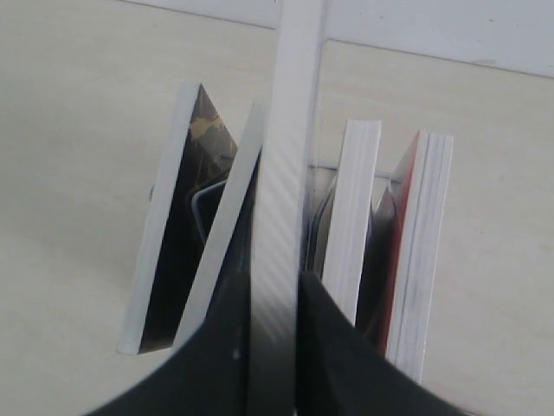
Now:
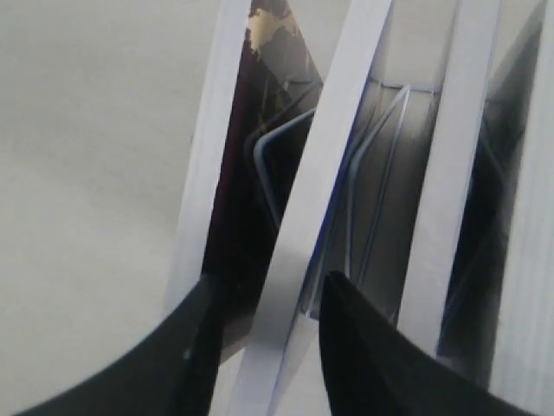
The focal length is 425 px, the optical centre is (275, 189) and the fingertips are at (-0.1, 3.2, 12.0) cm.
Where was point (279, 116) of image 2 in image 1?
[210, 180]
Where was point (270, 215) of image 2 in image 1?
[202, 245]
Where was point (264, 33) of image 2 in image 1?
[200, 130]
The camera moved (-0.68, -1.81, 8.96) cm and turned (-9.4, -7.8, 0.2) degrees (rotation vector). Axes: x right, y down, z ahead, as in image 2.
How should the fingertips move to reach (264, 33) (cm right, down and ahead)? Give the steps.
In image 1: (200, 130)
Lens distortion: small
Corrected for the turn = (200, 130) rotated by (9.4, 7.8, -0.2) degrees = (257, 58)
Shift in y = 58 - 33 = 25 px
Pixels from centre = 58 - 189 = -131 px
Depth = (focal length * move down - pixels from centre * move ahead) / shift = (425 * (-1.81) - (-131) * 8.96) / 25 = (-769.25 - (-1173.76)) / 25 = 404.51 / 25 = 16.2 cm
Right of the camera = (x - centre x) * depth / focal length = (264 - 275) * 16.2 / 425 = -0.4 cm
Down from the camera = (y - centre y) * depth / focal length = (33 - 189) * 16.2 / 425 = -5.9 cm
From the fingertips = (right, down, depth) - fingertips = (-0.4, -5.9, 16.2) - (-0.1, 3.2, 12.0) = (-0.3, -9.1, 4.2) cm
Between the fingers? no
